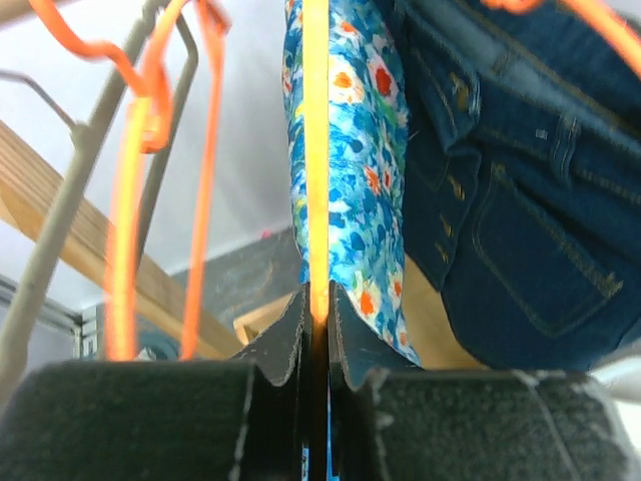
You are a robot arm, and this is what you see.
- Estimate the true distance between the denim garment at (501, 200) and the floral skirt at (350, 149). [inches]
- Around 7.3 inches.
- Estimate the true distance between the spot at (188, 155) and the spot at (610, 390). [inches]
- Around 24.3 inches.
- Estimate the true distance between the spot at (91, 247) and the spot at (234, 214). [inches]
- Around 18.7 inches.
